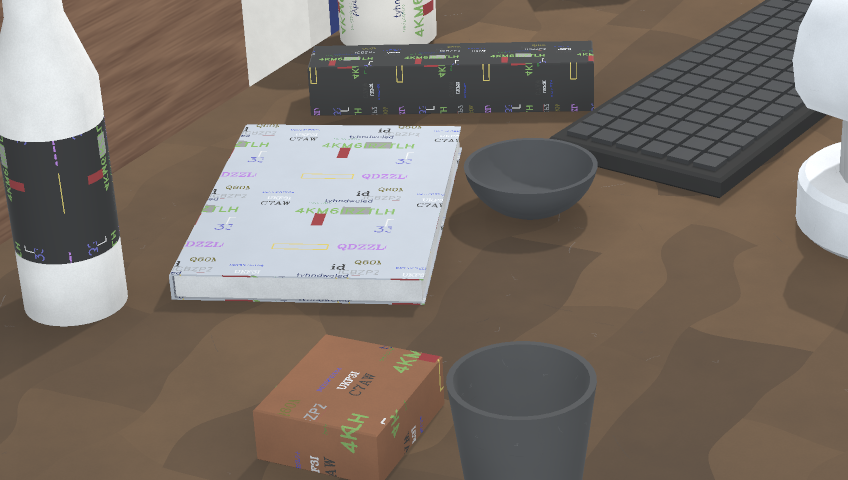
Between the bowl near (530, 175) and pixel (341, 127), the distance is 14.4 centimetres.
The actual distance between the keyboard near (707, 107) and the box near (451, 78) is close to 18.0 centimetres.
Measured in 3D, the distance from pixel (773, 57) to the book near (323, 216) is 39.7 centimetres.
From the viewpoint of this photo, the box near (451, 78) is 126.3 centimetres away.
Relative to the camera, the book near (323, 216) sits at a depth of 109.9 centimetres.
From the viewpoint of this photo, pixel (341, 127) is 122.0 centimetres away.
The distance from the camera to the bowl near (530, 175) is 115.8 centimetres.
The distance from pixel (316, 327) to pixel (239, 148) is 22.4 centimetres.
